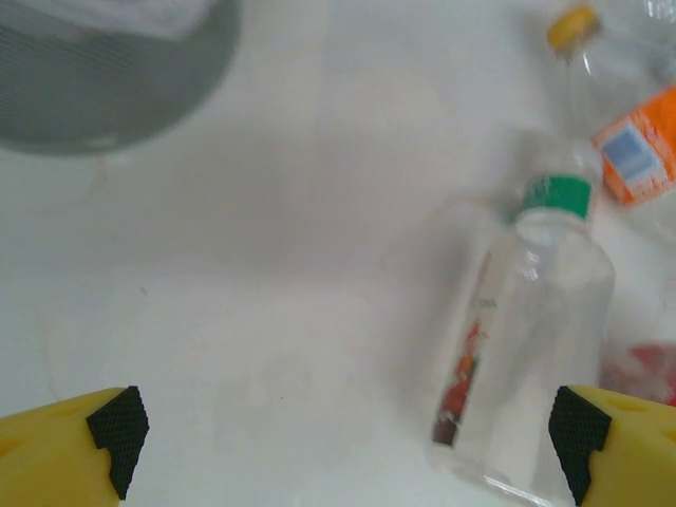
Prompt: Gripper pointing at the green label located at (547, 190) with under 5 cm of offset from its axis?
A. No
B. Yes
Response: A

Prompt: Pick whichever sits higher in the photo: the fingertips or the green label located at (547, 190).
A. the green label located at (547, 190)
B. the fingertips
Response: A

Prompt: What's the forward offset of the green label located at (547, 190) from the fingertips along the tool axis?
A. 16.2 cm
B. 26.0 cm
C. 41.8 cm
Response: A

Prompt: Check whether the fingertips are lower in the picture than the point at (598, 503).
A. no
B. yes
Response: A

